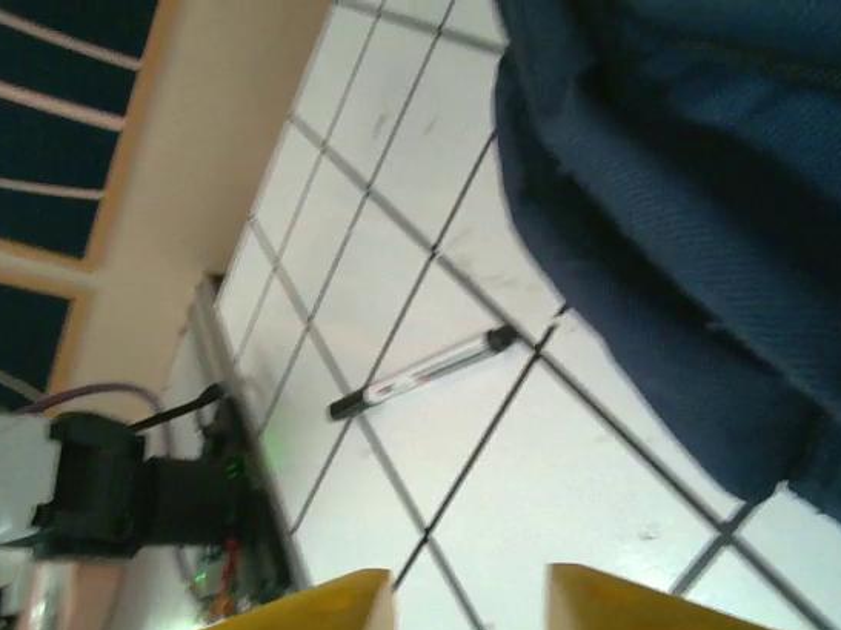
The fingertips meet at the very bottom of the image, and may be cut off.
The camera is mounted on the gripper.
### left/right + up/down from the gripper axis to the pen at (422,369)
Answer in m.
Left: 0.019 metres, down: 0.058 metres.

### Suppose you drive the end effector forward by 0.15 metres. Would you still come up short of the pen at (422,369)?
Yes.

